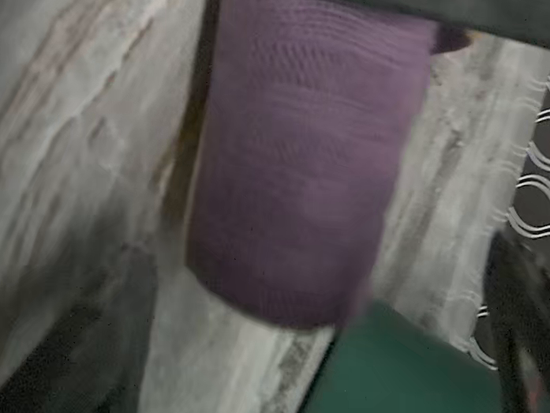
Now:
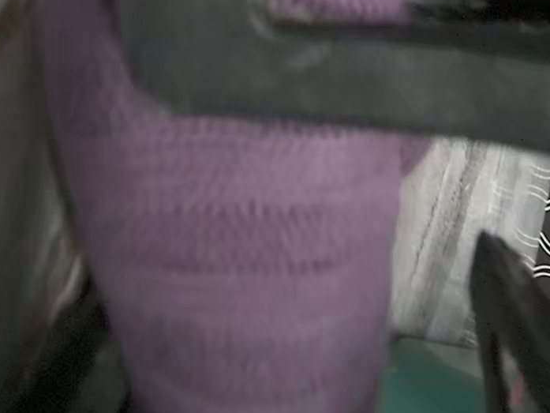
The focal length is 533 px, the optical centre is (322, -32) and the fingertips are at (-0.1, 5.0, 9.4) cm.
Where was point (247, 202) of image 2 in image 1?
[353, 55]
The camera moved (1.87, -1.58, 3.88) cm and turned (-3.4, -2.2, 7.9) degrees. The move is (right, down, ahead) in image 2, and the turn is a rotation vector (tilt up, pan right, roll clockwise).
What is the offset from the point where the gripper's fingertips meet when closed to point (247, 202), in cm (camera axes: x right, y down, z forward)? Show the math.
Same point in image 1: (353, 55)
Lens distortion: small
With the camera's turn undone = (353, 55) rotated by (3.4, 2.2, -7.9) degrees = (383, 17)
Disparity in y = 17 − 202 = -185 px
Pixels from centre = 17 − (-32) = 49 px
Depth = (focal length × move down − pixels from centre × move ahead) ÷ disparity = (533 × (-1.58) − 49 × 3.88) ÷ (-185) = (-842.14 − 190.12) ÷ (-185) = -1032.26 ÷ (-185) = 5.6 cm
Right of the camera = (x − centre x) × depth ÷ focal length = (247 − 322) × 5.6 ÷ 533 = -0.8 cm
Down from the camera = (y − centre y) × depth ÷ focal length = (202 − (-32)) × 5.6 ÷ 533 = 2.5 cm
Offset = (right, down, depth) − fingertips = (-0.8, 2.5, 5.6) − (-0.1, 5.0, 9.4) = (-0.7, -2.5, -3.8) cm
Between the fingers? no
